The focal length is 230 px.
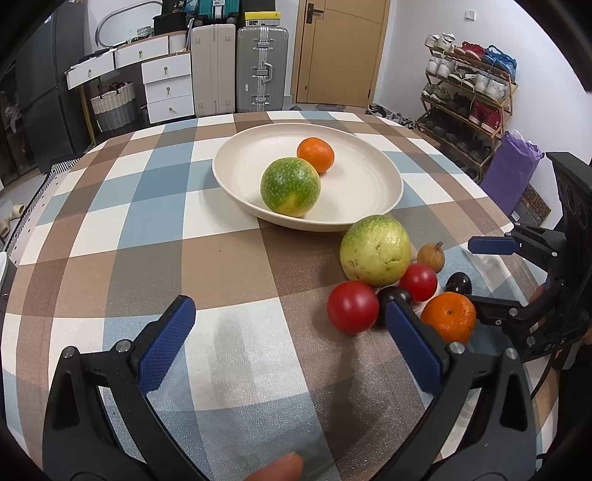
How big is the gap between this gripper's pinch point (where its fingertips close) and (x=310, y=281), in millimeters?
31

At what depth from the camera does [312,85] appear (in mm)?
1874

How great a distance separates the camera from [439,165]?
1.069ft

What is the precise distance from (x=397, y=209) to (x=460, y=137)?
152.0 centimetres

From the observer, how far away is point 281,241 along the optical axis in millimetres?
181

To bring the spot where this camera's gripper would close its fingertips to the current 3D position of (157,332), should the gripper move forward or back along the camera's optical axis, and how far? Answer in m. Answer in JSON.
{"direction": "back", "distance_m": 0.059}

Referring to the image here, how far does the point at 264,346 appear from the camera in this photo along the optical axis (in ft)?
0.40

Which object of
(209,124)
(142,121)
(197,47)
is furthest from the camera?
(142,121)

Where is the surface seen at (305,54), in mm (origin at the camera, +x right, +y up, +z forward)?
(144, 1620, 1621)

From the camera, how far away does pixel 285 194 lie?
0.527 ft

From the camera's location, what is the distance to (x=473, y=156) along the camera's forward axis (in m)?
1.03

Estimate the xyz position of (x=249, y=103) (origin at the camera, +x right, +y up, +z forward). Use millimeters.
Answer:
(-284, 910, 1411)

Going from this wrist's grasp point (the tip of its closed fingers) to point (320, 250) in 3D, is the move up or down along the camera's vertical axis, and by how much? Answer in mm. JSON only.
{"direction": "up", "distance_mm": 20}

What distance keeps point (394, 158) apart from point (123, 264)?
366 millimetres

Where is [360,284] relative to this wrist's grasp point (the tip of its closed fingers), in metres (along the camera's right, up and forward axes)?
(0.042, 0.004, -0.004)

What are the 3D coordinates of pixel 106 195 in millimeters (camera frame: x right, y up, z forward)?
(-221, 44, 205)

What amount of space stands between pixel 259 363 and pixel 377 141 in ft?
1.21

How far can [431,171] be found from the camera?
302mm

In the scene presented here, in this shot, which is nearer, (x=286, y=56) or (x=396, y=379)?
(x=396, y=379)

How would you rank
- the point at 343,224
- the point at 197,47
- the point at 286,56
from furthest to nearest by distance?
the point at 286,56 > the point at 197,47 > the point at 343,224

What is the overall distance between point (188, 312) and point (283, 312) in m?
0.06

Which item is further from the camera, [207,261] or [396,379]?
[207,261]

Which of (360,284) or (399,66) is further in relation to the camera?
(399,66)

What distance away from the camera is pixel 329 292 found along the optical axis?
0.15 metres

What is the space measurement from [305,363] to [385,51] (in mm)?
2679

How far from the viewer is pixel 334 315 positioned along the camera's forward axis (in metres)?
0.12

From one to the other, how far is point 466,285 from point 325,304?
0.11m
